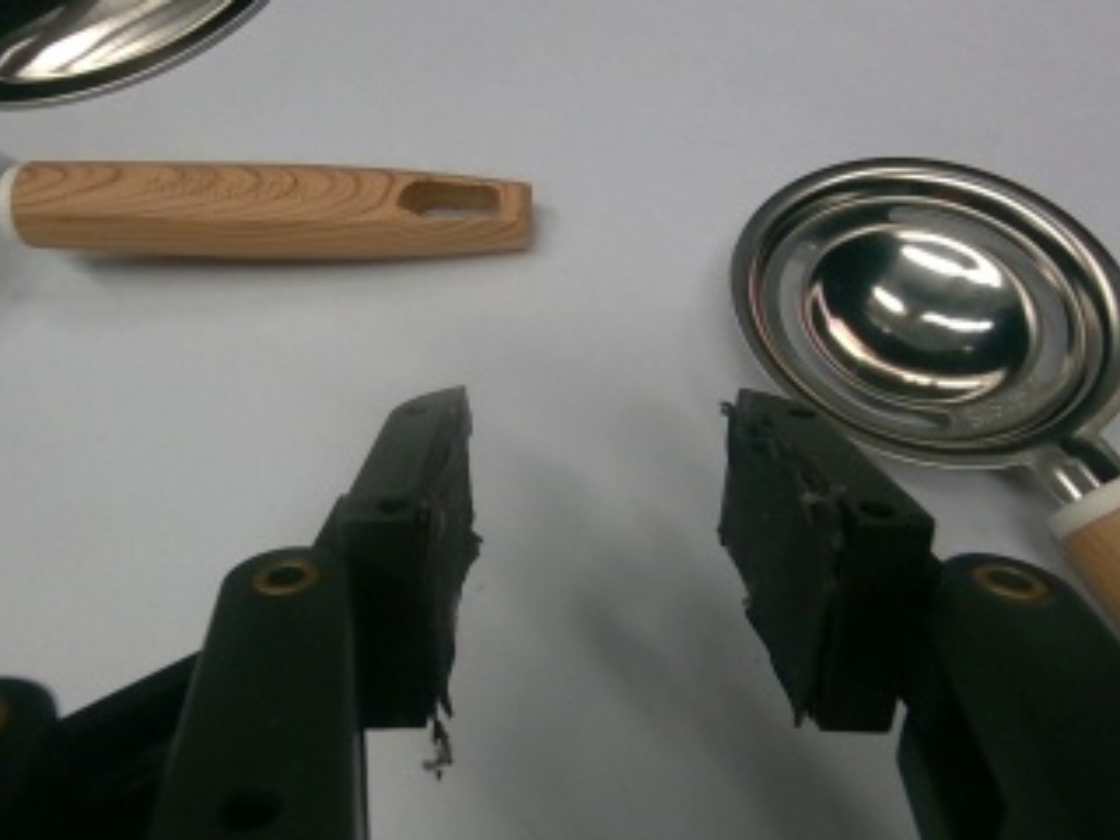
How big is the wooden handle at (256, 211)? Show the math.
Real span: about 12.2 cm
Endpoints: (1, 207), (530, 216)
Span in the image = sqrt((530 - 1)^2 + (216 - 207)^2) = 529 px
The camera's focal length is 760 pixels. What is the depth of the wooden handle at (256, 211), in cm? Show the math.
Distance from the camera = focal length * real span / span in the image = 760 * 12.2 / 529 = 17.5 cm
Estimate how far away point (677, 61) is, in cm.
20.9
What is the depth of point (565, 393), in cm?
16.1
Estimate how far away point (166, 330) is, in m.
0.184
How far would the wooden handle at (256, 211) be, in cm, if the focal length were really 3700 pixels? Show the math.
Distance from the camera = focal length * real span / span in the image = 3700 * 12.2 / 529 = 85.3 cm
